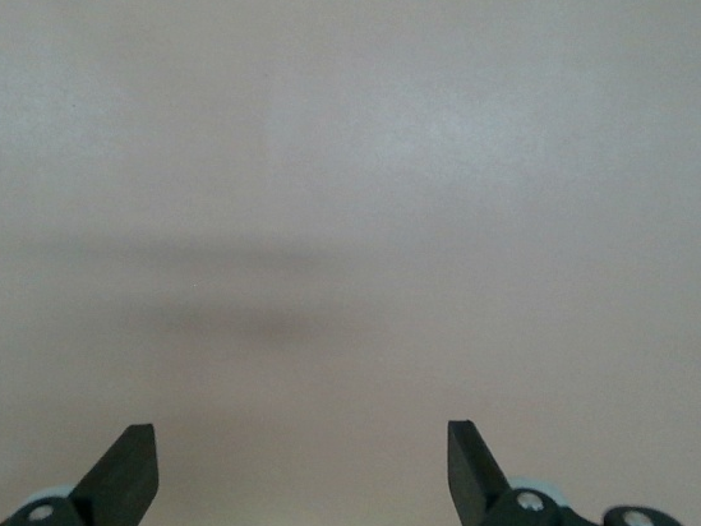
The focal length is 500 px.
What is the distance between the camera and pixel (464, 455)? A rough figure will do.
Roughly 13 cm.
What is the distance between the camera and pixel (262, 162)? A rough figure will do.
Roughly 60 cm.
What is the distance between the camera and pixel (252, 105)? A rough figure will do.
Roughly 58 cm.
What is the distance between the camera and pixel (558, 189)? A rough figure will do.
Roughly 59 cm.
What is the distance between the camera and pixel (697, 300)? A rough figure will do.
Roughly 61 cm.
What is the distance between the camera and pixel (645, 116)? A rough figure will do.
Roughly 57 cm.
